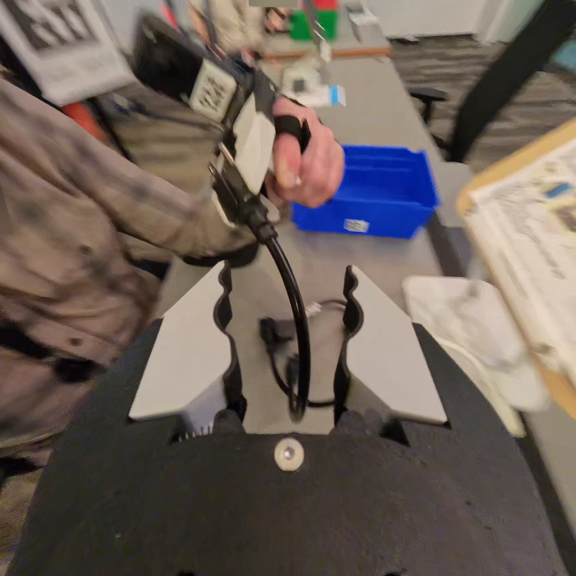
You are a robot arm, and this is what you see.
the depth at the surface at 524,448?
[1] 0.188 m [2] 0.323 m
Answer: 2
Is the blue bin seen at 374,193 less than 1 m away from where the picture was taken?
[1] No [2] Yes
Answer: 2
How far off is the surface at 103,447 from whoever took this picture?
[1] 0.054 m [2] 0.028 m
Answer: 1
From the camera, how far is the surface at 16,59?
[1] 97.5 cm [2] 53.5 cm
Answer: 2
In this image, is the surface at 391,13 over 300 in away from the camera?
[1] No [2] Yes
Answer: 1
